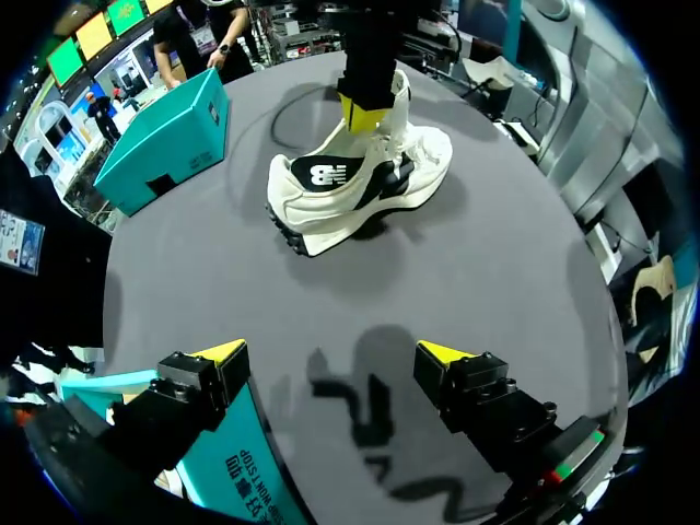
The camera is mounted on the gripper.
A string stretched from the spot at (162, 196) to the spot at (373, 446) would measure 58 centimetres.
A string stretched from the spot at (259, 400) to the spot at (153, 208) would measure 45 centimetres.
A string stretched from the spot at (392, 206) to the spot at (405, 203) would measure 2 centimetres.
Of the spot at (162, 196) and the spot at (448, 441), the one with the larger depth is the spot at (162, 196).
